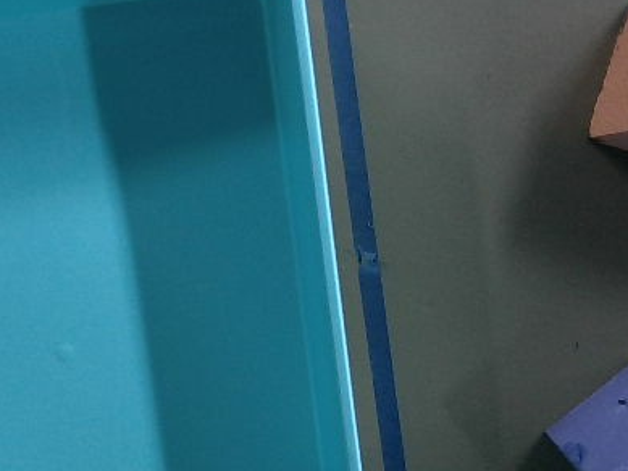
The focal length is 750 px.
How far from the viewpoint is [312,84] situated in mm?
234

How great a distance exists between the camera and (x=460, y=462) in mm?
353

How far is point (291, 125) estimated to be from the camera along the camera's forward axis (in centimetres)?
30.0

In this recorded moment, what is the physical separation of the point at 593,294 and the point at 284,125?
15.9 centimetres

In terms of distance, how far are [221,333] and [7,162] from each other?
4.86 inches

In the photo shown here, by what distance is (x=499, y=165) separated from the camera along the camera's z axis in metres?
0.343

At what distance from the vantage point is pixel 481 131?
34.1 cm

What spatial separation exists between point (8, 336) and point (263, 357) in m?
0.118

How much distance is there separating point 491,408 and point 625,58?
163 mm

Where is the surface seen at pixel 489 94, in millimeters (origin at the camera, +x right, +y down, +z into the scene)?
(77, -62, 340)

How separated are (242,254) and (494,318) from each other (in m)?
0.118

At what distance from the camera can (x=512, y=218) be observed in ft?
1.131

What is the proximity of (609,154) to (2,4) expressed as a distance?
26.8 centimetres

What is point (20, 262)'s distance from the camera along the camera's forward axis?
1.091 feet

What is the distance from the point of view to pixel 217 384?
1.124ft

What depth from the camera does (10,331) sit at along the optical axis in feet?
1.099

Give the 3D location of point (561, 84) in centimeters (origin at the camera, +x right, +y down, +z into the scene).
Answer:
(10.8, -6.6, 34.1)

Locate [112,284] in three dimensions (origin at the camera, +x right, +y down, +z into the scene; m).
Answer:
(-0.092, 0.022, 0.336)
